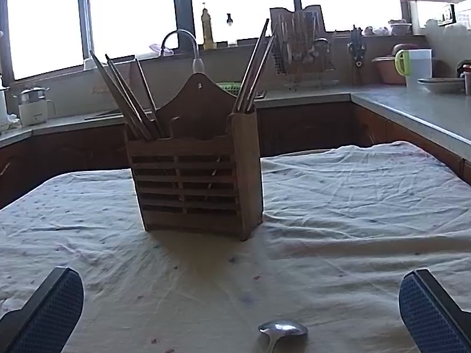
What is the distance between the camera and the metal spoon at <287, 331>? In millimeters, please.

~230mm.

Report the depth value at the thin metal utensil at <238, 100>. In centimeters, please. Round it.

~39cm.

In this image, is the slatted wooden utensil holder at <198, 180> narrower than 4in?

Nope.

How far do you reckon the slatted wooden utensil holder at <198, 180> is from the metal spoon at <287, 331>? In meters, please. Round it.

~0.21m.

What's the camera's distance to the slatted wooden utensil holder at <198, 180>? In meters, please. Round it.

~0.40m.

